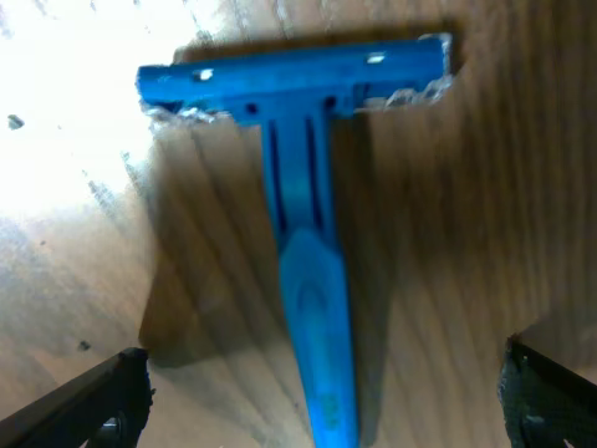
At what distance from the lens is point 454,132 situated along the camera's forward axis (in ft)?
0.22

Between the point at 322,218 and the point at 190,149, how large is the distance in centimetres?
2.7

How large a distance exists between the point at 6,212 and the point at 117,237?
0.02 metres

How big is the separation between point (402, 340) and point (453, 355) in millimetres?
14

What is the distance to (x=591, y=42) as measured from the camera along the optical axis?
5.8cm

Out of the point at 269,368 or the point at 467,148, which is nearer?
the point at 467,148

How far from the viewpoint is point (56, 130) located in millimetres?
70

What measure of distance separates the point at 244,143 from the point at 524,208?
5.2cm

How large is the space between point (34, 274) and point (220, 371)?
4.7 cm

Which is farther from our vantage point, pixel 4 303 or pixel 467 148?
pixel 4 303

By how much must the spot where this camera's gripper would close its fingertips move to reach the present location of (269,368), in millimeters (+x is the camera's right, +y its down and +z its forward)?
(-10, 2, 6)

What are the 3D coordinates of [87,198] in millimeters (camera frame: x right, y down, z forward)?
(-39, -5, 77)

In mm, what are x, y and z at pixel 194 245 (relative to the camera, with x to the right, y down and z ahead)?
(-21, 4, 81)

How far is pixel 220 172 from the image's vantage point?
0.07 m

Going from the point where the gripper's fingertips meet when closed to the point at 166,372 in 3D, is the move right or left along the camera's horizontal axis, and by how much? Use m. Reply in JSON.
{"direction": "left", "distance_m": 0.037}

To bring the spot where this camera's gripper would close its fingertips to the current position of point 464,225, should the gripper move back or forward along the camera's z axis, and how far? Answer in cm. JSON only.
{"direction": "back", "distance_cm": 2.0}

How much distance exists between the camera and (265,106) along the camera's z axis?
59 mm

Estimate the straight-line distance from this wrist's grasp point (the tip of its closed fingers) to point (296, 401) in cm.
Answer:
1.8

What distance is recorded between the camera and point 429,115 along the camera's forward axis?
0.07m

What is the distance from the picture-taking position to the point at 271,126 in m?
0.06

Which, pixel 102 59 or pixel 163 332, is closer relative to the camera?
pixel 102 59

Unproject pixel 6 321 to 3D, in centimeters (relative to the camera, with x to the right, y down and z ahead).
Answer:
(-6.8, 2.3, 9.6)

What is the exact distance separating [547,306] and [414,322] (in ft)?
0.10

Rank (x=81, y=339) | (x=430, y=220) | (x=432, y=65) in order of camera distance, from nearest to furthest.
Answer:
(x=432, y=65), (x=430, y=220), (x=81, y=339)

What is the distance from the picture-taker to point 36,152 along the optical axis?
0.239ft

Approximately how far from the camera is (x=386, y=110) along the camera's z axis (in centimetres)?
6.5

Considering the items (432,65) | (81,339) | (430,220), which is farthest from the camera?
(81,339)
